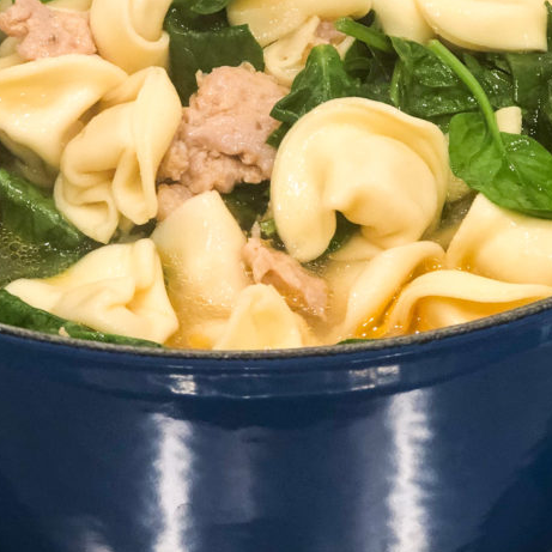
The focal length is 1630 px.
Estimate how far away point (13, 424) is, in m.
0.258
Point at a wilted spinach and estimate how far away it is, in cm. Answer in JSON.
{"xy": [504, 157], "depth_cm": 31.9}
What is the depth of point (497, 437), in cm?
26.4
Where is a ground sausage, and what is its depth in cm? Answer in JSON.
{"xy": [224, 132], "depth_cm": 32.7}
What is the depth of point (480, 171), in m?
0.319
